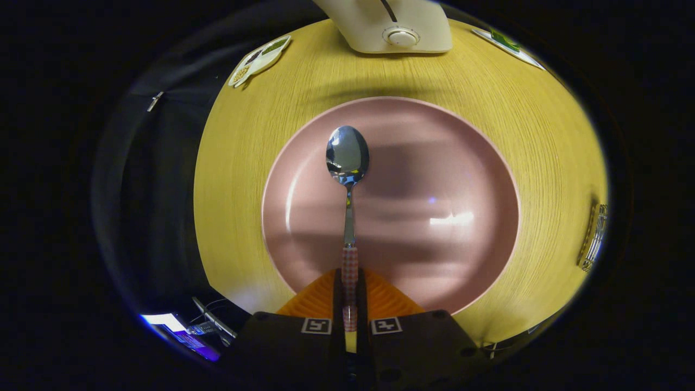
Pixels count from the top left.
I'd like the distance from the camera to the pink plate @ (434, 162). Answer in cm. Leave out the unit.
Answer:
12.1
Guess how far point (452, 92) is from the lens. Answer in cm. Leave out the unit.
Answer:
11.6
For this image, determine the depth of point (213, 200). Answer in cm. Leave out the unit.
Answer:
24.3
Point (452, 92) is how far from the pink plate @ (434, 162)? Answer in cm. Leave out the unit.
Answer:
9.0
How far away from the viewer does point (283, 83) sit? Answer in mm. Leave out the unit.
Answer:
186
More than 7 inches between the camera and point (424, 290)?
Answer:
no
